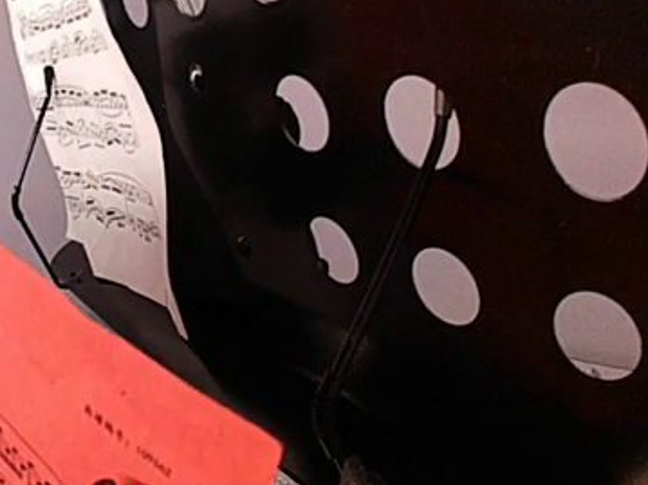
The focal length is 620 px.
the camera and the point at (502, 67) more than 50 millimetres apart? Yes.
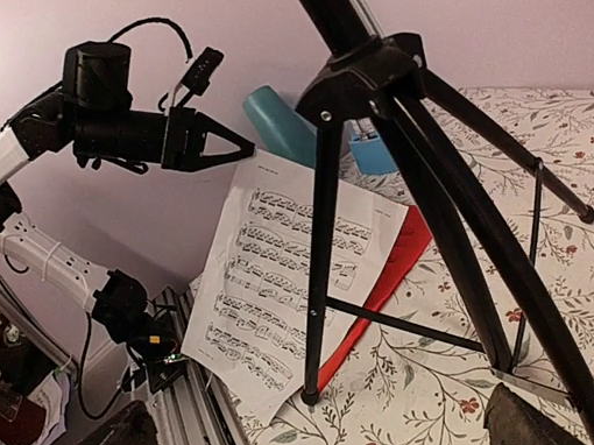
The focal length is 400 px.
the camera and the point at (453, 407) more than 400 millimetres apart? No.
